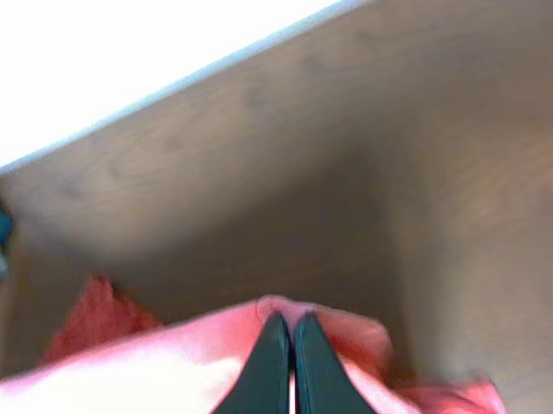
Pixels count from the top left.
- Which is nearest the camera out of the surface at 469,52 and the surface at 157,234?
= surface at 469,52
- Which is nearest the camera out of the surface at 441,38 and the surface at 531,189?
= surface at 531,189
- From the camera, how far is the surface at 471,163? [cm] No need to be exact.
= 40
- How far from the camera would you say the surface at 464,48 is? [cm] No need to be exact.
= 43
